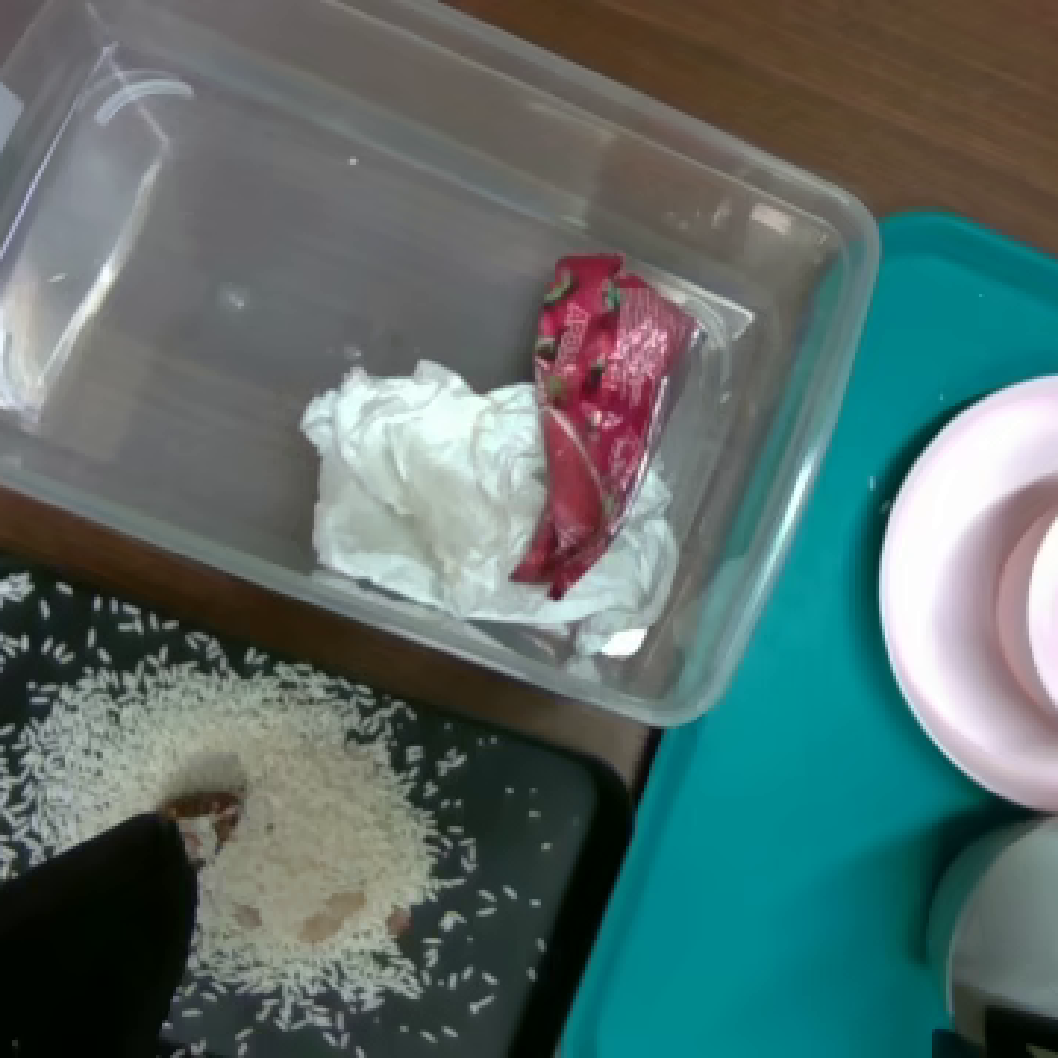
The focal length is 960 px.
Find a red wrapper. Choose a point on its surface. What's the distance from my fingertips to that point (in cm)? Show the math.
Where the fingertips would meet: pixel (642, 869), depth ≈ 9.5 cm
Red wrapper: pixel (612, 327), depth ≈ 35.9 cm
Forward = object depth − fingertip depth = 35.9 − 9.5 = 26.4 cm
Right of the fingertips ≈ -1.4 cm
Down from the fingertips ≈ -11.0 cm
Total distance = √(forward² + right² + down²) = √(26.4² + (-1.4)² + (-11.0)²) = 28.6 cm
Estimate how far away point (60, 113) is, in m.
0.362
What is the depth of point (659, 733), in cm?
39.4
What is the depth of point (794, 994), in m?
0.393
